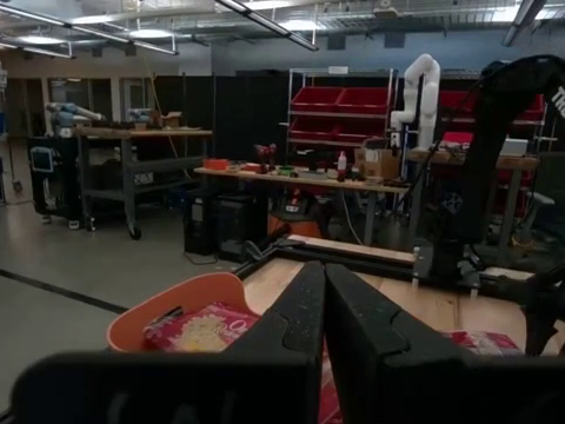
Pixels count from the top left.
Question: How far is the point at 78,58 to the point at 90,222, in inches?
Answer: approx 108.5 in

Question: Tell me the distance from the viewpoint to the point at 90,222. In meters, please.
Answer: Somewhere near 3.914 m.

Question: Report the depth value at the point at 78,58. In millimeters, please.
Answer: The camera is 5308 mm from the point at 78,58.

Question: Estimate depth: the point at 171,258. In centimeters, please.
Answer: Depth: 329.4 cm.

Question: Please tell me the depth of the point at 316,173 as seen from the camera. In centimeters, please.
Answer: Maybe 326.6 cm.

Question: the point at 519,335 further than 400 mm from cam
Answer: yes

